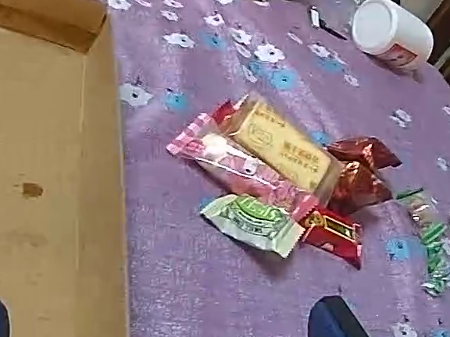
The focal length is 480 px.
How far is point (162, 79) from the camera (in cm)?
35.0
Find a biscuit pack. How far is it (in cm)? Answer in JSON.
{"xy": [280, 147], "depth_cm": 31.3}
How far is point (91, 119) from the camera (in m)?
0.27
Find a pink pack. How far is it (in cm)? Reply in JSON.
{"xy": [232, 166], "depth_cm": 29.5}
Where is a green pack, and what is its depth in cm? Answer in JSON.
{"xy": [253, 221], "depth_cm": 26.9}
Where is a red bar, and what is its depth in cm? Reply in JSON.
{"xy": [333, 234], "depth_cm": 30.1}
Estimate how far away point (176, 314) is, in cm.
22.6
